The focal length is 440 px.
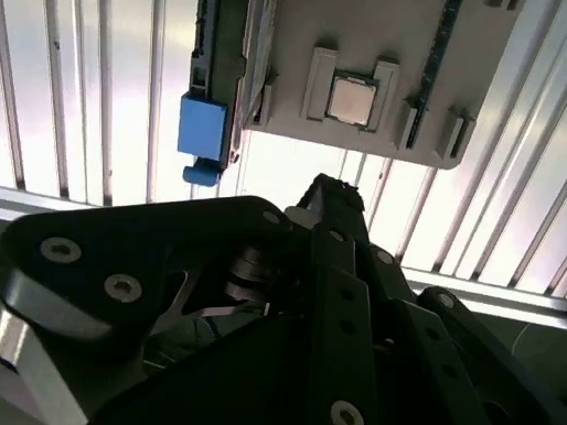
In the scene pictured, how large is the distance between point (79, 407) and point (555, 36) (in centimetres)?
37.8

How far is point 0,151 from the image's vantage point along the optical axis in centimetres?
40.0

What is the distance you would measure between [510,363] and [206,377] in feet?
0.24

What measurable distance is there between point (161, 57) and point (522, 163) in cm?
30.9

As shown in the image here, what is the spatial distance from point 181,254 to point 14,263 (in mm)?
31

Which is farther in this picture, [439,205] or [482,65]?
[439,205]

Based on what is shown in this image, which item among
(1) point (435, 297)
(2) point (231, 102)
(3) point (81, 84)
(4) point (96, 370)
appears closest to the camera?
(4) point (96, 370)

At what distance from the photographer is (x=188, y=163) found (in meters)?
0.39

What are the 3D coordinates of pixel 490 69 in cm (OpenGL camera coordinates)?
(15.6, 10.8, -32.4)

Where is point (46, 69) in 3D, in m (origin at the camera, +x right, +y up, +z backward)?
(-0.190, 0.115, -0.363)

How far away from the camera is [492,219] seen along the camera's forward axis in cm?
39.1

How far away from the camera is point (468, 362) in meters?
0.10

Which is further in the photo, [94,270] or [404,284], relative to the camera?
[404,284]

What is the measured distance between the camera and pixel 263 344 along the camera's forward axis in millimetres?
79

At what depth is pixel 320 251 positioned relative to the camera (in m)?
0.11

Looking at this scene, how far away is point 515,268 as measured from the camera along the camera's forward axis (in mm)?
413

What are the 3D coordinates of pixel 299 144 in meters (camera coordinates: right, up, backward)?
(0.014, 0.057, -0.374)

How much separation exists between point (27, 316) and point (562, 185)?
415mm

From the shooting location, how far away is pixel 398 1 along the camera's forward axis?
1.012ft

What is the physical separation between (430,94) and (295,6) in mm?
115

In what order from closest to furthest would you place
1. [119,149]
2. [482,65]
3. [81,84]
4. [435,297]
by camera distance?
[435,297] < [482,65] < [81,84] < [119,149]

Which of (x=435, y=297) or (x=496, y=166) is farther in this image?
(x=496, y=166)

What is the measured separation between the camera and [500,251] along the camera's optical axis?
0.41 metres
